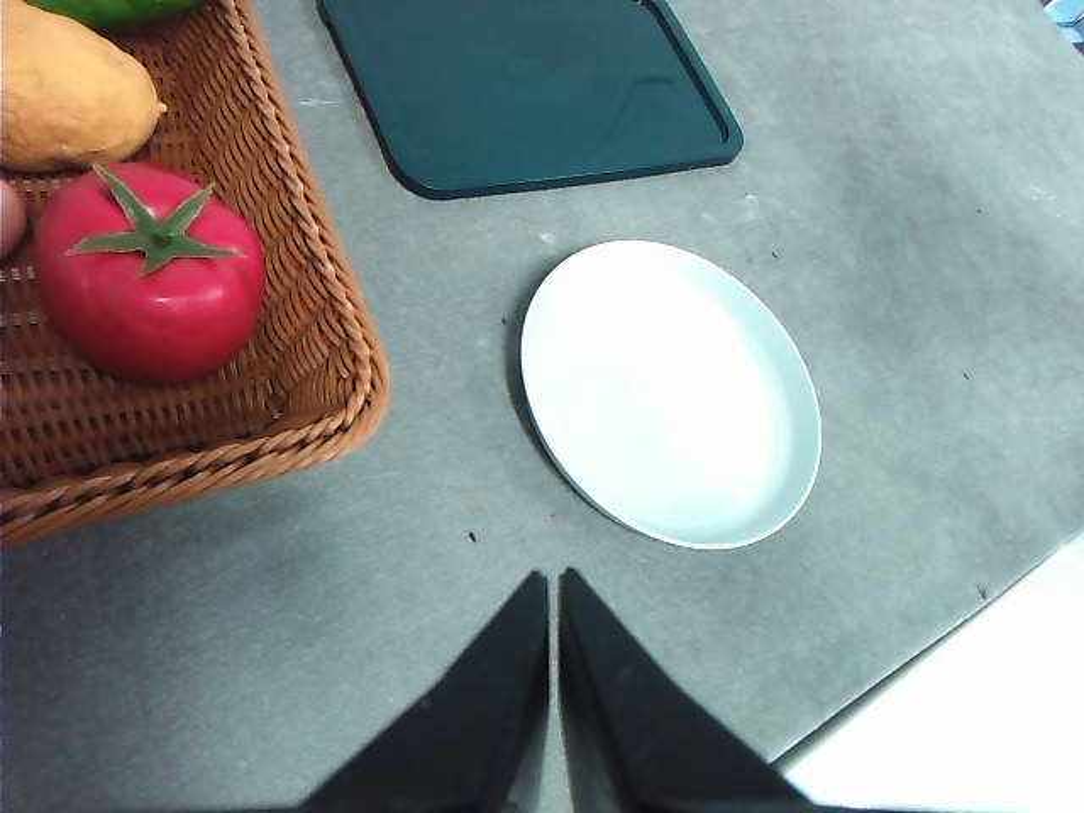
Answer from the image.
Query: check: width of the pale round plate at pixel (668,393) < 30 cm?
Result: Yes
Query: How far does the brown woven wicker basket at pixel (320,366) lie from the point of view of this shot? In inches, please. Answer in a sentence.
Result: Measured from the camera, the brown woven wicker basket at pixel (320,366) is 12.7 in away.
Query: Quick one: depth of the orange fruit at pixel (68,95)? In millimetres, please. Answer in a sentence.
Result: In camera coordinates, the orange fruit at pixel (68,95) has a depth of 305 mm.
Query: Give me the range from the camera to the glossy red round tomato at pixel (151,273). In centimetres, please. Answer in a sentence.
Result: The glossy red round tomato at pixel (151,273) lies at roughly 27.0 cm from the camera.
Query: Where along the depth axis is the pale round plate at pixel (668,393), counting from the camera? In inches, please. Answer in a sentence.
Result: The pale round plate at pixel (668,393) is at a depth of 17.2 in.
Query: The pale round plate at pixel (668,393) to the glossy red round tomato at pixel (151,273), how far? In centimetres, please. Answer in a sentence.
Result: The straight-line distance between the pale round plate at pixel (668,393) and the glossy red round tomato at pixel (151,273) is 26.8 cm.
